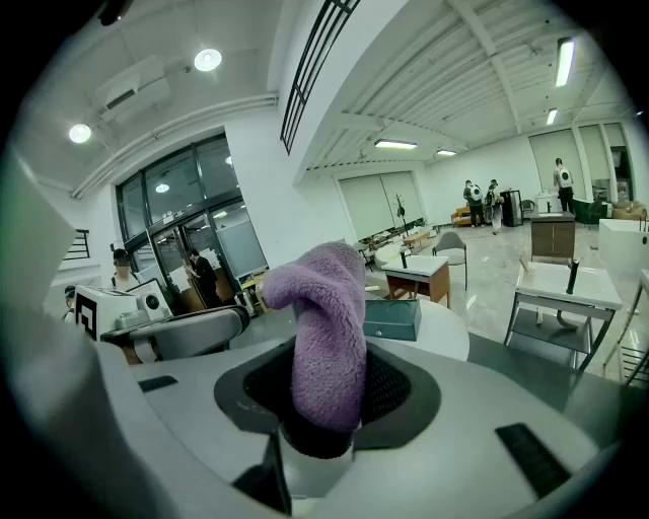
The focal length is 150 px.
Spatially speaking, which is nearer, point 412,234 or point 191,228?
point 191,228

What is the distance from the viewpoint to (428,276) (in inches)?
47.41

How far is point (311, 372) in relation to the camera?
0.227 ft

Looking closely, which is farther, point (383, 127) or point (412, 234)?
point (412, 234)

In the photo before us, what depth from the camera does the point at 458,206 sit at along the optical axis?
4.24 m

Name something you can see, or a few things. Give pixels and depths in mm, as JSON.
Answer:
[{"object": "table", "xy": [443, 342], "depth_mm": 378}]

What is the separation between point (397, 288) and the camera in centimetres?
179.2

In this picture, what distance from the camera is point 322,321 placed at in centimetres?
7.8

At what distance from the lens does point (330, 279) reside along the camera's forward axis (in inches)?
3.54

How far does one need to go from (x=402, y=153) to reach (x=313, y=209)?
3.31 metres

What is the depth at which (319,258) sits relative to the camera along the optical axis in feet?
0.33

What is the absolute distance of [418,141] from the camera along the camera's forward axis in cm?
297.4

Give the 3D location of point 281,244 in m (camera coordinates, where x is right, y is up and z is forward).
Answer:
(-1.073, 0.401, 3.426)

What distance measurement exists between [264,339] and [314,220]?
2.83 m

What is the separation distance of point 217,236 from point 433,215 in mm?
7238

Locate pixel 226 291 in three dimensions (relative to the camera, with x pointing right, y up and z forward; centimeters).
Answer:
(-248.5, -71.7, 332.5)

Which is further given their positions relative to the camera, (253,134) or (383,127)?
(253,134)

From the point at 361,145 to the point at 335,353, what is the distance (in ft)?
12.83
